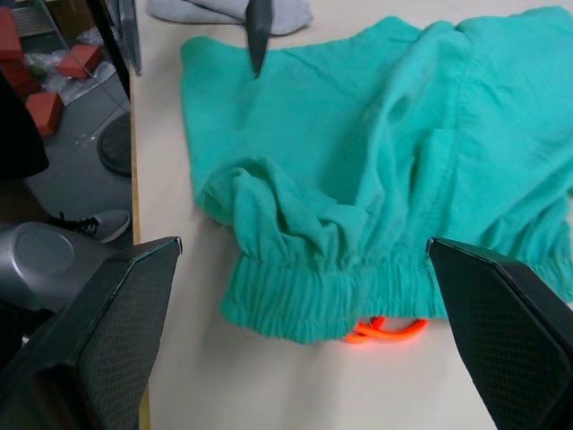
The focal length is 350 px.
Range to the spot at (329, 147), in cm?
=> Around 24.5 cm.
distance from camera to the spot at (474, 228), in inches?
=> Around 7.3 in.
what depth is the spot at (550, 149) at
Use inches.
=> Around 8.5 in.
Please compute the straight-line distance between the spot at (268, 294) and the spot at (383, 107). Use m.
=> Around 0.131 m.
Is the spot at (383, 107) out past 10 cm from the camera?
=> Yes.
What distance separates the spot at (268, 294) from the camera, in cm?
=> Around 16.4 cm.
